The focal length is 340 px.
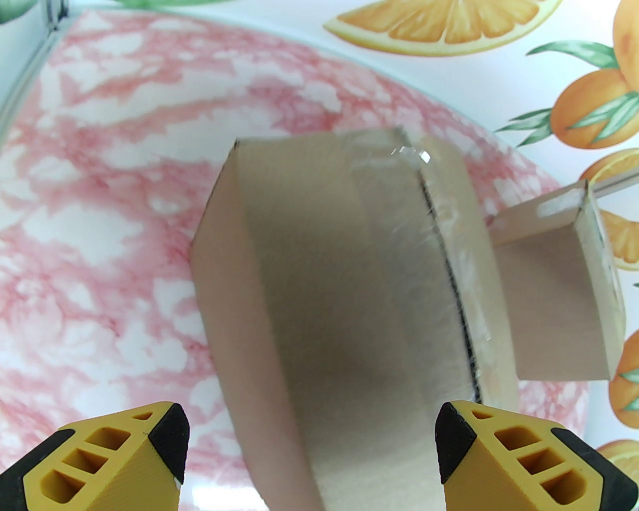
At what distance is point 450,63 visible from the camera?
0.398 m

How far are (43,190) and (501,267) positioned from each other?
478 millimetres

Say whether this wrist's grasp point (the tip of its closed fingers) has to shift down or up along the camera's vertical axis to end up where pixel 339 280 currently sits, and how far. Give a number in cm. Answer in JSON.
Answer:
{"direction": "up", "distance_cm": 3.8}

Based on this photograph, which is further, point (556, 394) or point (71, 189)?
point (556, 394)

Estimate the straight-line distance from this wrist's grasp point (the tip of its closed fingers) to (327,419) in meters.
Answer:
0.018

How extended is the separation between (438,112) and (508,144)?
0.677 feet

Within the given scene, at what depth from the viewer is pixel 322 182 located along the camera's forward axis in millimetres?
118

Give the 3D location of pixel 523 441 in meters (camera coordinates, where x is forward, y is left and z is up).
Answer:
(0.063, -0.056, -0.048)

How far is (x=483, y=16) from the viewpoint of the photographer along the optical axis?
296 millimetres

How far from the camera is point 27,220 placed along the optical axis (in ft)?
0.657

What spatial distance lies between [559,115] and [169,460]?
692 millimetres

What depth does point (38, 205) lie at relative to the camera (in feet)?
0.679

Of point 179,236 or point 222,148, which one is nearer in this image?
point 179,236

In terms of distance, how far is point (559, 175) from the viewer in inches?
24.54

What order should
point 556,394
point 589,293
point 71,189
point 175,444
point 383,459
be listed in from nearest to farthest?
1. point 175,444
2. point 383,459
3. point 71,189
4. point 589,293
5. point 556,394

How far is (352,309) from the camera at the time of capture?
4.41 inches

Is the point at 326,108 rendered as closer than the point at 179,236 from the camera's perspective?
No

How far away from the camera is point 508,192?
48.2 centimetres

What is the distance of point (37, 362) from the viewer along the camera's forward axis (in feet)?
0.604

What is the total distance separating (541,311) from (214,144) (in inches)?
15.71

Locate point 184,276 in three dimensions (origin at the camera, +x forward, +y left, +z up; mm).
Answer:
(254, 100, -15)

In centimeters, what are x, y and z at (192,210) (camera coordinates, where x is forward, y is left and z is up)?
(26.7, 9.8, 3.9)

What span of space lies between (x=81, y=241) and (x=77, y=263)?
19mm

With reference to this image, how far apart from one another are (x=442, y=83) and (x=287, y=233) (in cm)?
47.6

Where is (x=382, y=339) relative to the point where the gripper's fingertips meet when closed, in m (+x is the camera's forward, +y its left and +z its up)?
(0.021, -0.030, 0.017)

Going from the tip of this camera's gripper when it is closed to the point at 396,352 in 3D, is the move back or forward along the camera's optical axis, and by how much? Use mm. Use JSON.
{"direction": "forward", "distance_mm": 21}

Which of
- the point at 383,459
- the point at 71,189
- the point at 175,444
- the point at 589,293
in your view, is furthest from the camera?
the point at 589,293
